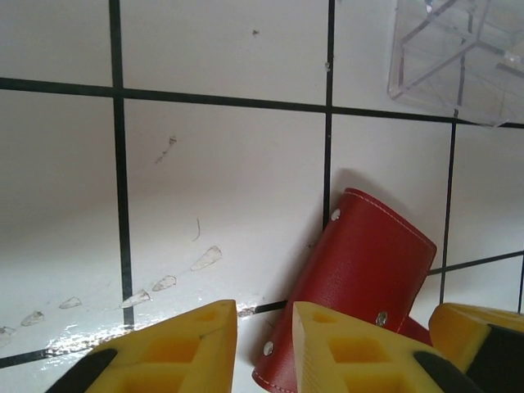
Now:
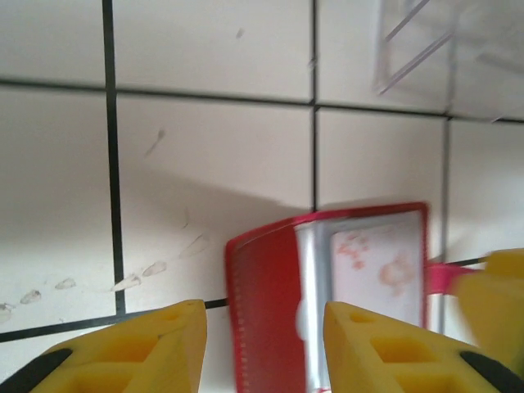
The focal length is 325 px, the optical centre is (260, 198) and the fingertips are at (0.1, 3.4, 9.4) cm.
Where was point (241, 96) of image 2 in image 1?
[255, 99]
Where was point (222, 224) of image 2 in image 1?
[234, 234]
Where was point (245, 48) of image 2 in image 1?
[259, 49]
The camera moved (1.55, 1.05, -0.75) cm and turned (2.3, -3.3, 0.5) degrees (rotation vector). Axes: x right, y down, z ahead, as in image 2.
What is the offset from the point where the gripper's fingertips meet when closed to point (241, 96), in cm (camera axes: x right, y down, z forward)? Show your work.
Same point in image 1: (255, 99)
Lens distortion: small
With the camera's turn undone = (255, 99) rotated by (-2.3, 3.3, -0.5) degrees = (273, 113)
Parallax in x = 273 - 241 = 32 px
Pixels from centre = 273 - 260 = 13 px
Depth = (focal length * move right - pixels from centre * move ahead) / parallax = (325 * 1.55 - 13 * (-0.75)) / 32 = (503.75 - (-9.75)) / 32 = 513.5 / 32 = 16.0 cm
Right of the camera = (x - centre x) * depth / focal length = (241 - 260) * 16.0 / 325 = -0.9 cm
Down from the camera = (y - centre y) * depth / focal length = (96 - 198) * 16.0 / 325 = -5.0 cm
Offset = (right, down, depth) - fingertips = (-0.9, -5.0, 16.0) - (0.1, 3.4, 9.4) = (-1.0, -8.4, 6.6) cm
Between the fingers? no
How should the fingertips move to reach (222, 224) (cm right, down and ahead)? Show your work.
Same point in image 1: (234, 234)
Lens distortion: small
With the camera's turn undone = (234, 234) rotated by (-2.3, 3.3, -0.5) degrees = (253, 247)
Parallax in x = 253 - 222 = 31 px
Pixels from centre = 253 - 260 = -7 px
Depth = (focal length * move right - pixels from centre * move ahead) / parallax = (325 * 1.55 - (-7) * (-0.75)) / 31 = (503.75 - 5.25) / 31 = 498.5 / 31 = 16.1 cm
Right of the camera = (x - centre x) * depth / focal length = (222 - 260) * 16.1 / 325 = -1.9 cm
Down from the camera = (y - centre y) * depth / focal length = (224 - 198) * 16.1 / 325 = 1.3 cm
Offset = (right, down, depth) - fingertips = (-1.9, 1.3, 16.1) - (0.1, 3.4, 9.4) = (-2.0, -2.1, 6.7) cm
Between the fingers? no
